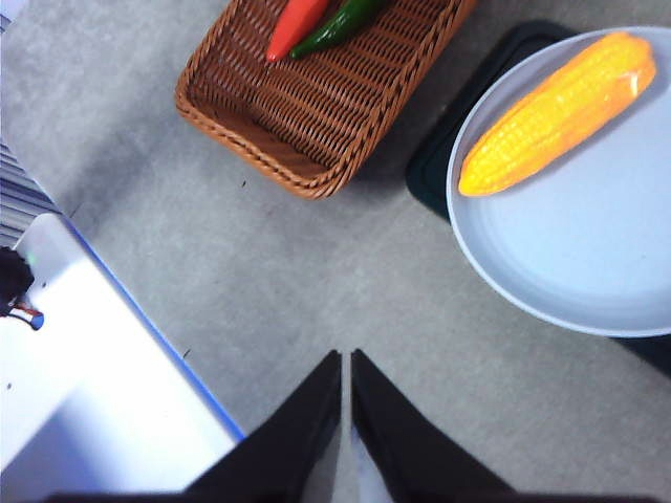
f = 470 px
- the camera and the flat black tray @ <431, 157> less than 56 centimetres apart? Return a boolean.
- true
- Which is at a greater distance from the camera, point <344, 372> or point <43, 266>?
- point <43, 266>
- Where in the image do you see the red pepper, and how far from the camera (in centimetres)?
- <294, 26>, 40.3 centimetres
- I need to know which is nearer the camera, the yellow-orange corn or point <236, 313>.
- the yellow-orange corn
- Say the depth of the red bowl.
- not found
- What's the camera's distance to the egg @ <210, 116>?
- no egg in this image
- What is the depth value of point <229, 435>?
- 37.4 centimetres
